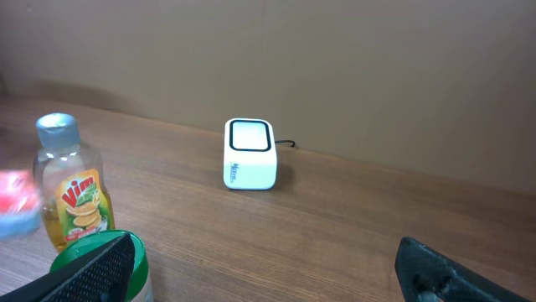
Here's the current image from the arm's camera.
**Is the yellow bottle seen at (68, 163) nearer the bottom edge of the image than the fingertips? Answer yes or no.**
no

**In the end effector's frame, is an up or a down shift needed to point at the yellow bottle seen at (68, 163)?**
down

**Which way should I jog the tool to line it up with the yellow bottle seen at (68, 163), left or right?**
left

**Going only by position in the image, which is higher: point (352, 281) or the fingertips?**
the fingertips

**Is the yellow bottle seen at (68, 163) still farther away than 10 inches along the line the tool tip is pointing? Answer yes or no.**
no

